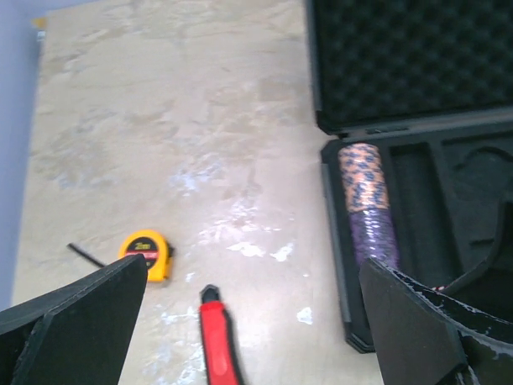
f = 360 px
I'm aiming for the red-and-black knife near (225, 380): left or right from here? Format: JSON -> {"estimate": "left"}
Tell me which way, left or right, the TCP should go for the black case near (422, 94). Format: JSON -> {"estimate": "right"}
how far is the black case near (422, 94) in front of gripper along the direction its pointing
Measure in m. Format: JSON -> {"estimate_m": 0.256}
